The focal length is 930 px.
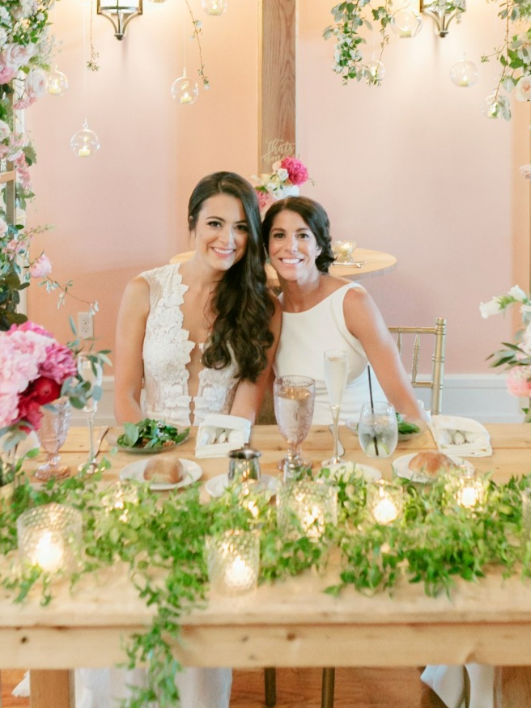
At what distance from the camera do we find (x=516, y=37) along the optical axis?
8.00 feet

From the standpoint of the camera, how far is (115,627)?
4.17 ft

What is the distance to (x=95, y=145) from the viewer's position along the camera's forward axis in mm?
3876

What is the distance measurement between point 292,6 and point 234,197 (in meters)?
1.87

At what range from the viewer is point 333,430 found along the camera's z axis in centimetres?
201

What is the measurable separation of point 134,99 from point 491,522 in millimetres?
3544

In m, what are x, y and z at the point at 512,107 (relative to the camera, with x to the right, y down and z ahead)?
(1.18, -1.18, 4.45)

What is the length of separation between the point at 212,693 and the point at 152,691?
0.86 metres

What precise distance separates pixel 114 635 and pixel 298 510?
34 cm

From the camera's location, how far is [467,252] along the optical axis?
4.63 m

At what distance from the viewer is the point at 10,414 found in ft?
4.56

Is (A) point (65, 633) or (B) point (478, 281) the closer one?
(A) point (65, 633)

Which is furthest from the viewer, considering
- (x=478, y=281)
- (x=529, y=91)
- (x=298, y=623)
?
(x=478, y=281)

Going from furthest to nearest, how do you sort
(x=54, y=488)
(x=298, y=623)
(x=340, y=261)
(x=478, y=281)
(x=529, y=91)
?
(x=478, y=281) > (x=340, y=261) > (x=529, y=91) > (x=54, y=488) > (x=298, y=623)

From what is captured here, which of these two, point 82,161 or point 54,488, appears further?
point 82,161

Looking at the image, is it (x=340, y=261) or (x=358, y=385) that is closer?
(x=358, y=385)

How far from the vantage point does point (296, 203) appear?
2578mm

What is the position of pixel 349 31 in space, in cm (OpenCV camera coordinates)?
(23, -88, 254)

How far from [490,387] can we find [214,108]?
194 cm

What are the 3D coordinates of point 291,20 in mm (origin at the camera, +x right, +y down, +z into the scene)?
(115, -1455, 4069)

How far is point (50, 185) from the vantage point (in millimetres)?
4560

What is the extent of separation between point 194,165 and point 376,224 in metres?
0.94

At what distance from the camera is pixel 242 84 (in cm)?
452
